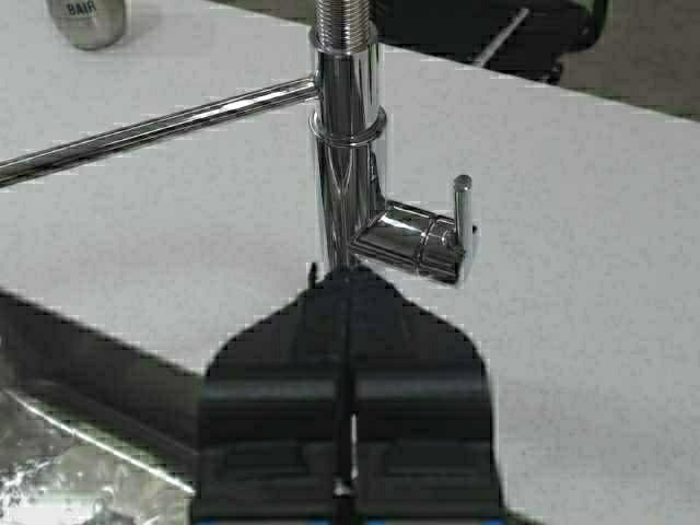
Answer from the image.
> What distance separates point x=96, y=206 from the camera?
0.658 m
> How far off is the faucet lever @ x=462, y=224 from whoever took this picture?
0.351 m
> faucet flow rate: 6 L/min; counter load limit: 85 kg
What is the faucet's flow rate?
The faucet's flow rate is 6 L/min.
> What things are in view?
Faucet, counter, part of a sink, metal container, black gripper, dark object in the background
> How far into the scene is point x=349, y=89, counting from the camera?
0.315 m
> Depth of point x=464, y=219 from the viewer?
0.346 m
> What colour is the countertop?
The countertop is white.
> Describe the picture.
A black gripper reaches toward a shiny metal tap standing on a white counter, with part of a sink at the lower left.
